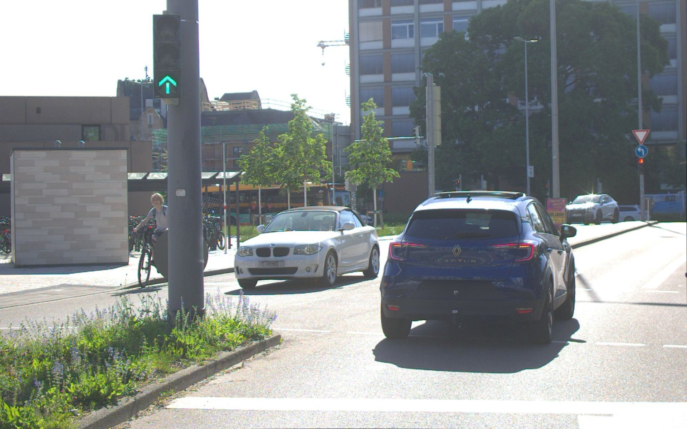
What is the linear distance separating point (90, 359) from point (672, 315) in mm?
8596

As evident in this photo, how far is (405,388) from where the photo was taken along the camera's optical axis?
9.95 m

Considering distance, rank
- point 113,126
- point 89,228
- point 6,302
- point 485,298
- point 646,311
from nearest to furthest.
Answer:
point 485,298, point 646,311, point 6,302, point 89,228, point 113,126

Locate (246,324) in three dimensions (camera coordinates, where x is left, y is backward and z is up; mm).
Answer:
(971, -12552, -1165)

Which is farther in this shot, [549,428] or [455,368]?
[455,368]

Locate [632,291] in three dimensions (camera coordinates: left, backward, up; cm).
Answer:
(-468, -1971, -130)

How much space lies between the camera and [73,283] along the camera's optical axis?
23142mm

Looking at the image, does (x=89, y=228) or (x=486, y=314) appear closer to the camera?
(x=486, y=314)

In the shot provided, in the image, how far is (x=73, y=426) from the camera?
7352mm

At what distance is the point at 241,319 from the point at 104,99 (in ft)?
185

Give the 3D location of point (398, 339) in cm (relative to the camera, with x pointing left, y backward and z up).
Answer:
(-59, -1275, -134)

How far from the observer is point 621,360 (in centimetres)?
1182

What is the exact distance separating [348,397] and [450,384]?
1023 mm

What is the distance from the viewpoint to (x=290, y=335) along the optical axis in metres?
13.2

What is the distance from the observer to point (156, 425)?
8307mm

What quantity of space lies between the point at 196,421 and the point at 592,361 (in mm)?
4628

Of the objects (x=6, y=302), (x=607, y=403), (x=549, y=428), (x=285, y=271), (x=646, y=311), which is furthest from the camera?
(x=285, y=271)

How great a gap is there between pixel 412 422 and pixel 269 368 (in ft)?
9.20

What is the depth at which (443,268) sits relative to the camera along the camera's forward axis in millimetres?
12205

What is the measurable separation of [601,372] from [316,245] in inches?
417

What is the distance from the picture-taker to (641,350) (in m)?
12.5

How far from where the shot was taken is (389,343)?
12857 mm

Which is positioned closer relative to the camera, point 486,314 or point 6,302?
point 486,314
